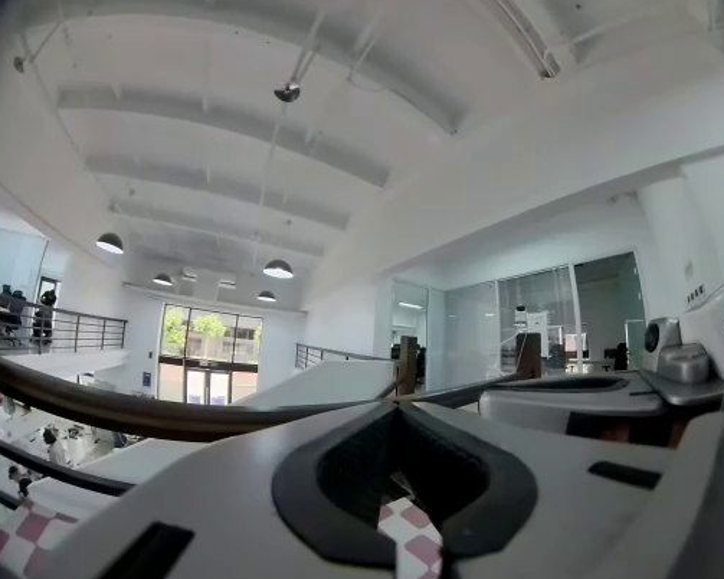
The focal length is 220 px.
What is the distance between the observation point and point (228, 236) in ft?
16.172

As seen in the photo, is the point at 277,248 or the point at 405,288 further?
the point at 277,248

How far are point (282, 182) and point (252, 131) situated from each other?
117.8 centimetres

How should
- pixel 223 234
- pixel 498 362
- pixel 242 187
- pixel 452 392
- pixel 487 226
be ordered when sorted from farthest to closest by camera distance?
pixel 223 234 → pixel 242 187 → pixel 498 362 → pixel 487 226 → pixel 452 392

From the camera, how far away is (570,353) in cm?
218.9

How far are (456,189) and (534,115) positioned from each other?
1.085 m

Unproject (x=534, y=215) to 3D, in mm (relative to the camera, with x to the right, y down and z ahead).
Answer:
(1373, -630, 1393)

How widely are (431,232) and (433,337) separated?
264.8cm

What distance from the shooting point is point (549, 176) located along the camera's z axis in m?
1.220

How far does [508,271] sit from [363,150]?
310.4 cm

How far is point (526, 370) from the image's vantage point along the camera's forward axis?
117.8 cm

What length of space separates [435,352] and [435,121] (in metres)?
3.966

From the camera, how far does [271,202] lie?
4165 millimetres

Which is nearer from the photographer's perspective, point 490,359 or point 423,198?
point 423,198

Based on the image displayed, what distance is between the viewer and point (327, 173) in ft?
11.514

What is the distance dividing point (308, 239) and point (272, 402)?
4528mm

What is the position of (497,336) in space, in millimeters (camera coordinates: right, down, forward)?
(2388, 831, 3354)

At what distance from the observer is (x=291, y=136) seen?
283.1 cm

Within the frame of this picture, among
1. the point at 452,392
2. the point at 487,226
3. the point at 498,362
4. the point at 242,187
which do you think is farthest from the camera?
the point at 242,187

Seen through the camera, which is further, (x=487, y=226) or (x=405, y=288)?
(x=405, y=288)

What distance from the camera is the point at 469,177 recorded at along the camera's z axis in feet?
6.434

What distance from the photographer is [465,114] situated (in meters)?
2.042

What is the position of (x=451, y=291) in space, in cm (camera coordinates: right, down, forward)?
(194.0, 3.7, 449.2)
